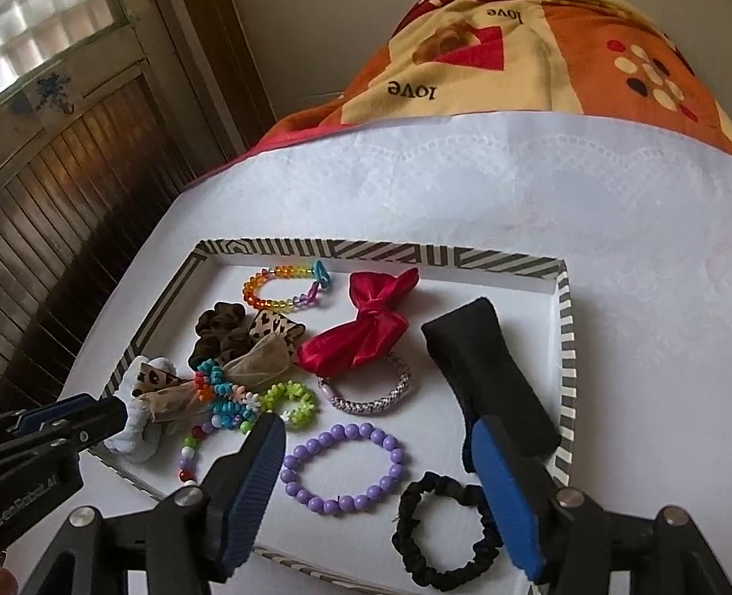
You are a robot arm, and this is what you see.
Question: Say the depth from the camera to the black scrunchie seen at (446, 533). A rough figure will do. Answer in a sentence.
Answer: The black scrunchie seen at (446, 533) sits 0.18 m from the camera.

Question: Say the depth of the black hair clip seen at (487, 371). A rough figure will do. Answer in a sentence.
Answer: The black hair clip seen at (487, 371) sits 0.21 m from the camera.

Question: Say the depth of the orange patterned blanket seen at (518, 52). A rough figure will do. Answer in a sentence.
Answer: The orange patterned blanket seen at (518, 52) sits 0.35 m from the camera.

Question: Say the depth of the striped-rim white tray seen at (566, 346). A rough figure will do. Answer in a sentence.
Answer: The striped-rim white tray seen at (566, 346) sits 0.21 m from the camera.

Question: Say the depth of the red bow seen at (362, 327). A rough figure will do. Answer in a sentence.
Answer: The red bow seen at (362, 327) sits 0.25 m from the camera.

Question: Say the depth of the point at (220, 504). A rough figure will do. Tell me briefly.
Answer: The point at (220, 504) sits 0.07 m from the camera.

